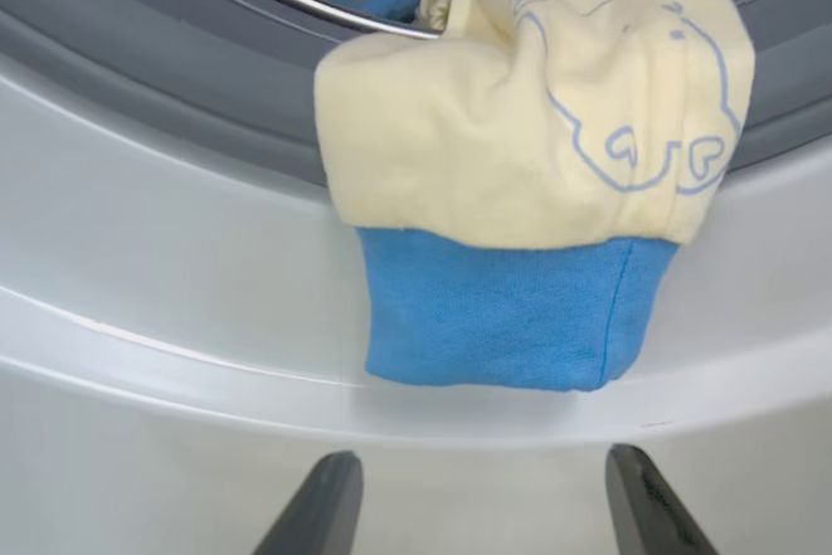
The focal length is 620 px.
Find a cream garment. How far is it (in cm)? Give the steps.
Location: (528, 132)
Opposite edges: (321, 154), (731, 154)
Span in pixels = 731 - 321 = 410 px
Real span ~ 8.9 cm
Depth = focal length * real span / span in pixels = 620 * 8.9 / 410 = 13.5 cm
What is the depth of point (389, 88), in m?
0.123
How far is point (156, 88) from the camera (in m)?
0.135
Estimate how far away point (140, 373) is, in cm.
17.8
